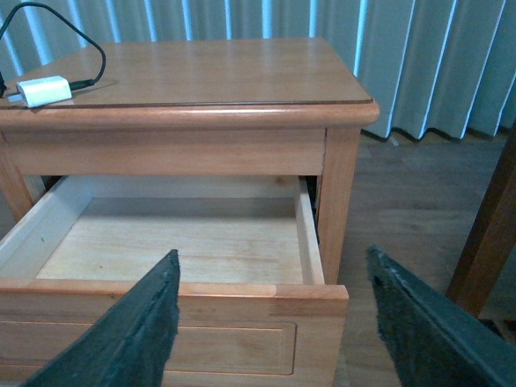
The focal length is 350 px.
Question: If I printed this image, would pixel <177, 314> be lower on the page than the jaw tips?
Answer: Yes.

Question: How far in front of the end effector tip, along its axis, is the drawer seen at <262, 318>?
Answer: 11.6 centimetres.

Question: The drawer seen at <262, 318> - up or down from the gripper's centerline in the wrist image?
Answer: Down.

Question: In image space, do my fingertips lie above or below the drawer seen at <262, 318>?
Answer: Above.

